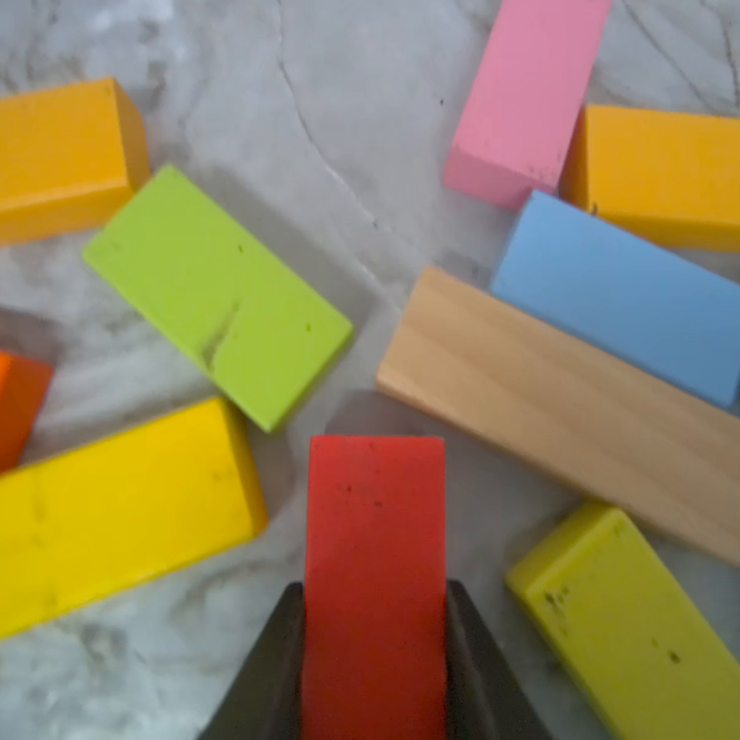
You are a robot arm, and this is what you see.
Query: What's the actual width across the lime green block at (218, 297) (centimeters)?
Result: About 2.9 cm across.
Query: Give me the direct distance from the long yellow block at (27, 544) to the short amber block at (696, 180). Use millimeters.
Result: About 172 mm, straight-line.
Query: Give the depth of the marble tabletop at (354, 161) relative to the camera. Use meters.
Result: I'd say 0.117 m.
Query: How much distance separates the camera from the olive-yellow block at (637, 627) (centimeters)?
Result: 8.6 cm from the camera.
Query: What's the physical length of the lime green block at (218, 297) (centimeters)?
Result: I'd put the lime green block at (218, 297) at 6.0 cm.
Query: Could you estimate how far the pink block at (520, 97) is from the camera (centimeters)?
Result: I'd estimate 10.6 cm.
